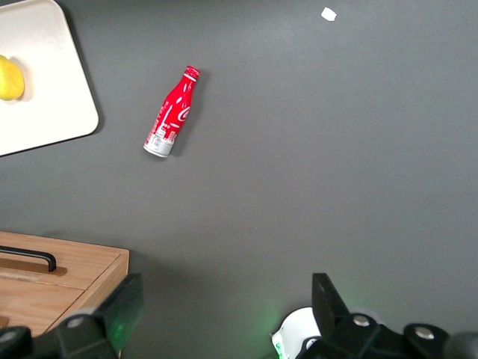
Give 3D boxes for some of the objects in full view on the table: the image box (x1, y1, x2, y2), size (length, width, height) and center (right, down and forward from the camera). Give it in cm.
- red coca-cola bottle: [143, 66, 200, 157], [18.4, 5.1, 4.5], [-12.5, -13.2, 57.3] cm

